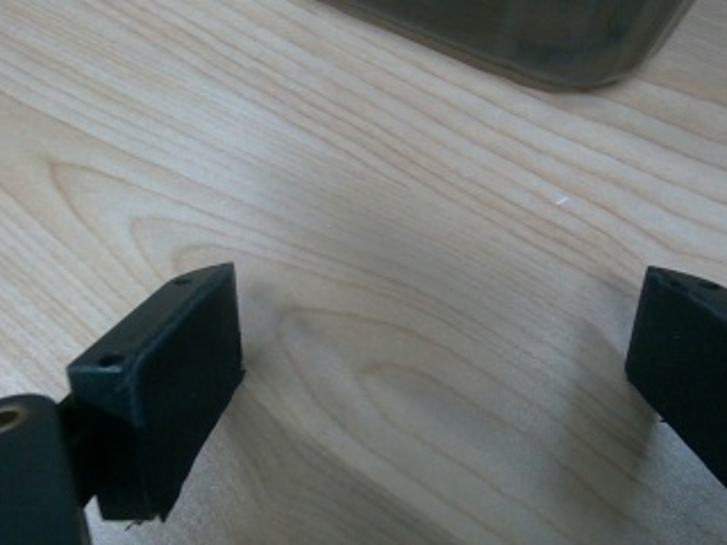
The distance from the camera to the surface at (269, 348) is 10 cm.
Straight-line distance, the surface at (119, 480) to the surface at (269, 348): 4 cm.
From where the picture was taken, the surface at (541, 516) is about 9 cm away.
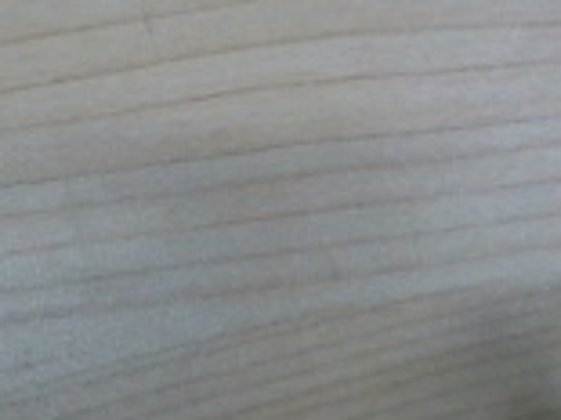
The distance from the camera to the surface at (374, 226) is 11 cm.
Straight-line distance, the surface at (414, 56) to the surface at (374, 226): 3 cm.
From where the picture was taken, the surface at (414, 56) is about 13 cm away.
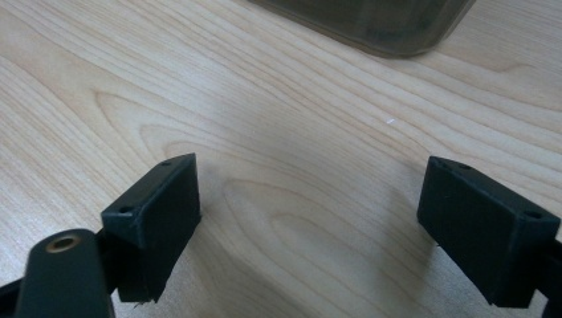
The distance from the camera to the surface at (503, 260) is 6 cm.
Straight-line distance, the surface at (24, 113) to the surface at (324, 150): 13 cm.
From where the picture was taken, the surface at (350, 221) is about 10 cm away.
